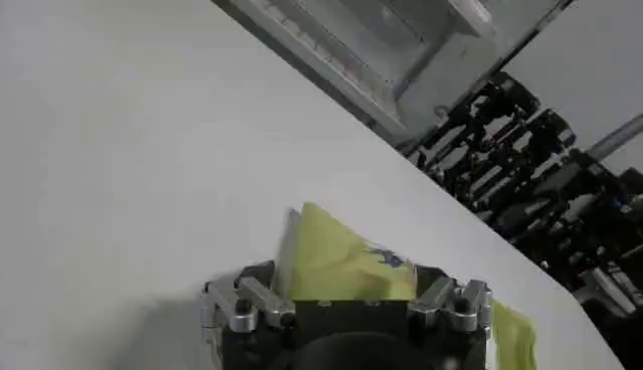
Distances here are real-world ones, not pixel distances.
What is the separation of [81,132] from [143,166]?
0.124ft

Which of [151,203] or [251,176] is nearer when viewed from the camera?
[151,203]

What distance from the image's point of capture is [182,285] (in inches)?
6.85

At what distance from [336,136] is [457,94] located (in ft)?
1.986

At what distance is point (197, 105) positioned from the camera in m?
0.293

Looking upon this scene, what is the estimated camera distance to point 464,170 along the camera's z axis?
1.109m

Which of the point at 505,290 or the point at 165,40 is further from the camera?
the point at 505,290

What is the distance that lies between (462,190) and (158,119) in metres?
1.226

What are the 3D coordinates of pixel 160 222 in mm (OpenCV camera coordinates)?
(-93, 19, 190)

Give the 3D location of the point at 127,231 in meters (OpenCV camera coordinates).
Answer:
(-0.103, 0.022, 0.174)

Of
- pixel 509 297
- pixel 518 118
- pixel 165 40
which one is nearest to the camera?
pixel 165 40

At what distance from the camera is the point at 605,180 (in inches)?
49.08

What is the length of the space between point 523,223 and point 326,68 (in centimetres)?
106.0

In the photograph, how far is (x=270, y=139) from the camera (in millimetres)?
337

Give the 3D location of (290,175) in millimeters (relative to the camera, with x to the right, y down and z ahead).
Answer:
(-30, -13, 315)

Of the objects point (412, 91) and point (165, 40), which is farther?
point (412, 91)

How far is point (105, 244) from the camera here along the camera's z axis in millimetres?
162

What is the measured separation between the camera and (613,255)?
1.303 meters

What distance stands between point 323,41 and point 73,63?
1.005 metres

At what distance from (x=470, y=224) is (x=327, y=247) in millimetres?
431

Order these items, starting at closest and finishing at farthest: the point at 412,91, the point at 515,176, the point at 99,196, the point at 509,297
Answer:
1. the point at 99,196
2. the point at 509,297
3. the point at 412,91
4. the point at 515,176

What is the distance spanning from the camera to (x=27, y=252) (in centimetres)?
13.9

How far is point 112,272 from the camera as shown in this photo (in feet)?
0.511
